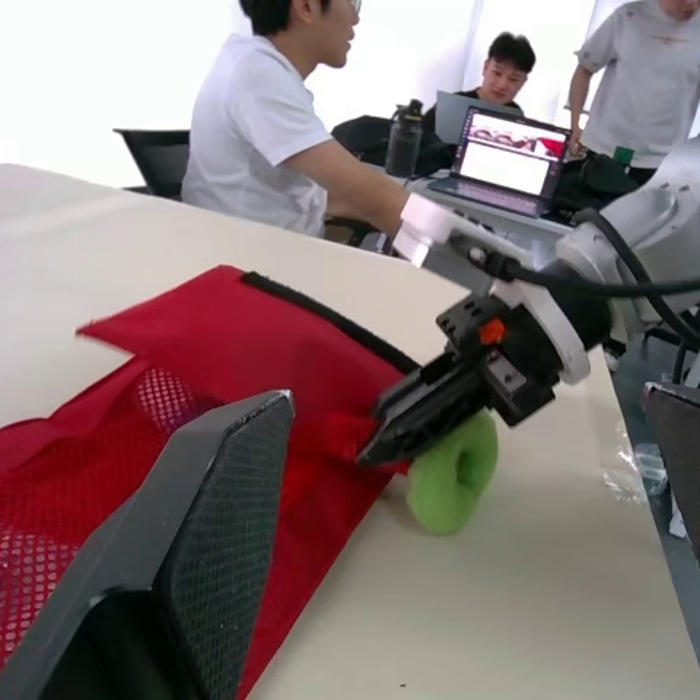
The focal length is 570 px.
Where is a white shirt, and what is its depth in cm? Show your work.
Pixel: (255, 120)
Edges: (193, 122), (323, 141)
Size in the image = √((323 - 193)² + (141 - 122)²) = 131 px
Real size ≈ 22.9 cm
Distance from the camera = focal length × real size / size in the image = 570 × 22.9 / 131 = 99.6 cm
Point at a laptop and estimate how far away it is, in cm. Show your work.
Pixel: (511, 156)
Edges: (459, 148), (559, 175)
Size in the image = √((559 - 459)² + (175 - 148)²) = 104 px
Real size ≈ 25.6 cm
Distance from the camera = focal length × real size / size in the image = 570 × 25.6 / 104 = 140.3 cm
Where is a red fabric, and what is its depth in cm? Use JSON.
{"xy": [25, 463], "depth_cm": 25.5}
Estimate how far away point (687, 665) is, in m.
0.25
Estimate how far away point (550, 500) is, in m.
0.34
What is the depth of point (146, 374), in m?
0.32
